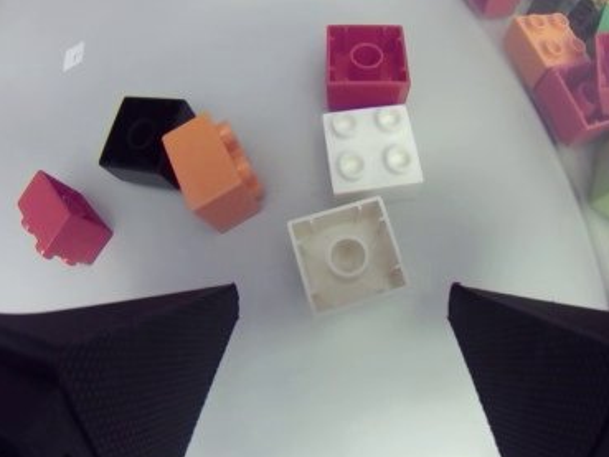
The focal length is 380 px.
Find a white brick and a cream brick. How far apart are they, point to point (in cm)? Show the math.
White brick: pixel (372, 147), depth ≈ 13.1 cm
Cream brick: pixel (350, 254), depth ≈ 11.9 cm
Offset across the image ≈ 3.7 cm
Depth offset = 13.1 - 11.9 = 1.2 cm
Distance = √(offset across the image² + depth offset²) = √(3.7² + 1.2²) = 3.9 cm
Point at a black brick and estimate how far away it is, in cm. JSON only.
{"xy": [144, 137], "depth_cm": 13.2}
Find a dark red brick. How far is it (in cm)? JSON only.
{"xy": [367, 65], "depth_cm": 15.0}
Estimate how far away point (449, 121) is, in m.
0.16
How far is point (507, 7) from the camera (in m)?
0.14
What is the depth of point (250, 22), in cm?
17.4
